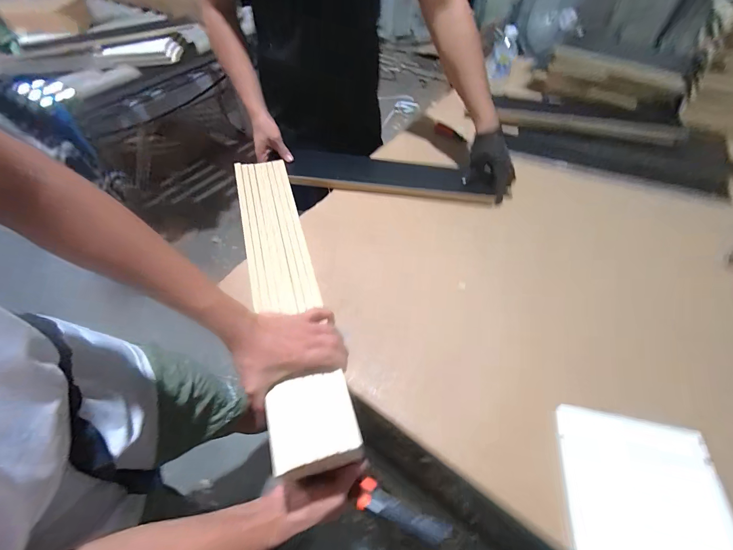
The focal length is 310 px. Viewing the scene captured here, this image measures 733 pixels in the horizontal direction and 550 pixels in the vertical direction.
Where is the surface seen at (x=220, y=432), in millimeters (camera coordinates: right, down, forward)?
(-359, 388, 770)

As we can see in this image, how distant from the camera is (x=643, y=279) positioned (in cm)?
75.0

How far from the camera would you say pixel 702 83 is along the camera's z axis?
0.916m

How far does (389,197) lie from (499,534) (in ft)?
3.690

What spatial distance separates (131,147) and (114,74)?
1.428m

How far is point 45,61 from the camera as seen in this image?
104.4 cm

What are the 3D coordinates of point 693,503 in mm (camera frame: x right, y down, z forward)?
(411, 287, 392)

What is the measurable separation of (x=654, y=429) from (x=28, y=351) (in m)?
0.726

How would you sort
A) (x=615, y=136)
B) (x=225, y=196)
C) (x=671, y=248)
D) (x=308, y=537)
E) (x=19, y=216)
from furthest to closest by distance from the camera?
(x=225, y=196), (x=308, y=537), (x=615, y=136), (x=671, y=248), (x=19, y=216)

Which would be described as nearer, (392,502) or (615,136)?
(392,502)

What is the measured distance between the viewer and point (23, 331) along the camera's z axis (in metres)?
0.261

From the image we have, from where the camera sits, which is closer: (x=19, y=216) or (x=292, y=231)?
(x=19, y=216)

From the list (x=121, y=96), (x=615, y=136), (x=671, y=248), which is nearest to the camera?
(x=671, y=248)

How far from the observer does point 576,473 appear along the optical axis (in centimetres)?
42.3

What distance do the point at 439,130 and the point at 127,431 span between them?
100.3 centimetres

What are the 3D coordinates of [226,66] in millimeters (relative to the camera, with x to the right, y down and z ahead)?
(-350, -522, 781)

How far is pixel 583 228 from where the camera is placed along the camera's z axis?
31.62 inches

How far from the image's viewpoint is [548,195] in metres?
0.813

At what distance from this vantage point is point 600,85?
102.9 centimetres

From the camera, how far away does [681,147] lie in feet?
2.828

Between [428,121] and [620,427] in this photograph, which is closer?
[620,427]

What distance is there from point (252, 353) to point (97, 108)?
1.888 meters

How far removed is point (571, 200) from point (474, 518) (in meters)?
1.070
